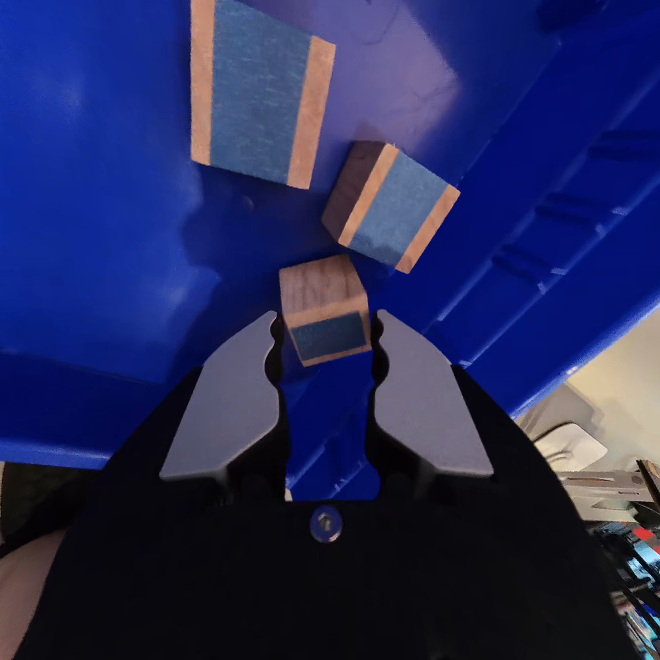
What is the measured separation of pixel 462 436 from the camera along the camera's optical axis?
0.230 feet

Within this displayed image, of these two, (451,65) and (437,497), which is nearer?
(437,497)

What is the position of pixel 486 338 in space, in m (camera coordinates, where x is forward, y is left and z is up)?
(0.113, -0.064, -0.004)

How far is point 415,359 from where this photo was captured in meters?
0.097

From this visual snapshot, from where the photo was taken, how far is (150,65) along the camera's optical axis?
0.101 meters

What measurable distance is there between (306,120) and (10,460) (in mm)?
196

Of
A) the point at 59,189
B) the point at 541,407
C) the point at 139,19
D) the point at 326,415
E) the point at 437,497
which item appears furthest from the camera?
the point at 541,407

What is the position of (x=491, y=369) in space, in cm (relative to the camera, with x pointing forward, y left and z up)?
(10.9, -6.4, -1.6)

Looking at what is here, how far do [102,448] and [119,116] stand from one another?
15.3cm

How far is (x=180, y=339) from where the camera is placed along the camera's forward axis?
0.546 feet

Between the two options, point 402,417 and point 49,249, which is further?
point 49,249

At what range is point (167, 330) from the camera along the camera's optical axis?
16.2cm

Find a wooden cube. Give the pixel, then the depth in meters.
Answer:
(323,310), 0.125 meters

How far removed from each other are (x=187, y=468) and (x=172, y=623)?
2.8cm

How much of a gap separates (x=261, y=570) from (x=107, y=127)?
0.153 meters

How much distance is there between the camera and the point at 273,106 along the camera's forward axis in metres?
0.084

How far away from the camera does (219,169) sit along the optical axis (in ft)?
0.404

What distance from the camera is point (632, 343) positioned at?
0.336 m
